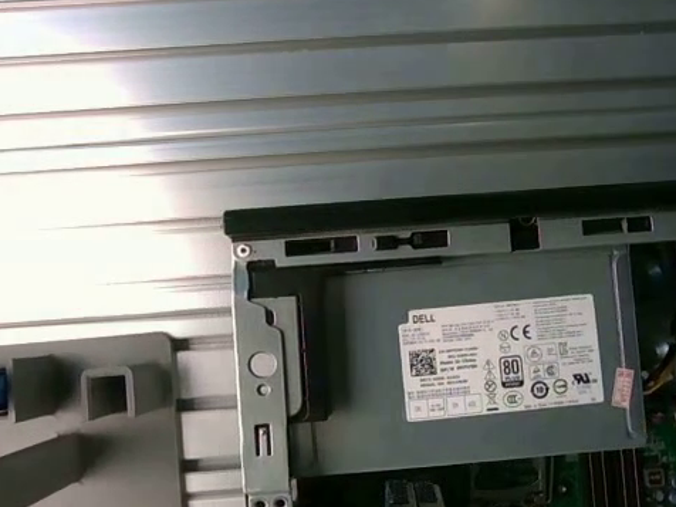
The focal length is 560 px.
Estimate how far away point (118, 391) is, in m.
0.349
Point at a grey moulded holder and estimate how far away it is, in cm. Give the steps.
Location: (134, 391)
Opposite edges: (80, 394), (167, 388)
Span in the image = sqrt((167 - 80)^2 + (394 - 388)^2) = 87 px
True span ≈ 5.3 cm
Distance from the camera = focal length * true span / span in the image = 560 * 5.3 / 87 = 34.1 cm
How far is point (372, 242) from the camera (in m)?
0.208
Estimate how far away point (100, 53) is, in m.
0.380
